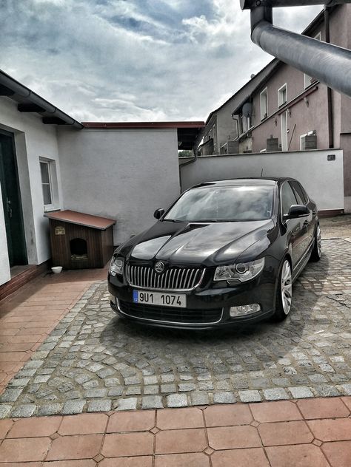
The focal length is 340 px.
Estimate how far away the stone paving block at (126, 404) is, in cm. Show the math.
Opposite edges: (117, 404), (137, 403)
Actual size: about 14.7 cm
Size in pixels = sqrt((137 - 117)^2 + (404 - 403)^2) = 20 px
Depth = focal length * actual size / size in pixels = 340 * 14.7 / 20 = 249.9 cm
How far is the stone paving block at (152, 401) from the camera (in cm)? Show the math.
Opposite edges: (141, 403), (162, 401)
Actual size: about 15.0 cm
Size in pixels = sqrt((162 - 141)^2 + (403 - 401)^2) = 21 px
Depth = focal length * actual size / size in pixels = 340 * 15.0 / 21 = 242.9 cm
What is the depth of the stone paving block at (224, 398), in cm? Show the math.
Opposite edges: (213, 397), (235, 397)
Actual size: about 16.4 cm
Size in pixels = 235 - 213 = 22 px
Depth = focal length * actual size / size in pixels = 340 * 16.4 / 22 = 253.5 cm
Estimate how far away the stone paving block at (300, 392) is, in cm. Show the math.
Opposite edges: (290, 393), (312, 391)
Actual size: about 16.2 cm
Size in pixels = sqrt((312 - 290)^2 + (393 - 391)^2) = 22 px
Depth = focal length * actual size / size in pixels = 340 * 16.2 / 22 = 250.4 cm
